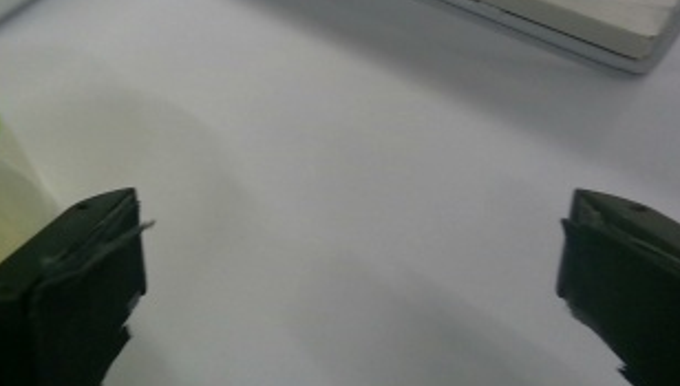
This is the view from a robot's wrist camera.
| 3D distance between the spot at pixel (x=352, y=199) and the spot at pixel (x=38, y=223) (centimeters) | 11 |
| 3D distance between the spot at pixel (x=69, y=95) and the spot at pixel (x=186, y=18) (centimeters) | 6 |
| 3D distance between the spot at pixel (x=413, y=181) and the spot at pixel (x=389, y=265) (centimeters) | 3 |
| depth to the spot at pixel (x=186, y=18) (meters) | 0.21 |
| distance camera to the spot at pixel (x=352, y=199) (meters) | 0.16 |
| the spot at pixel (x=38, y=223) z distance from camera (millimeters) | 159 |
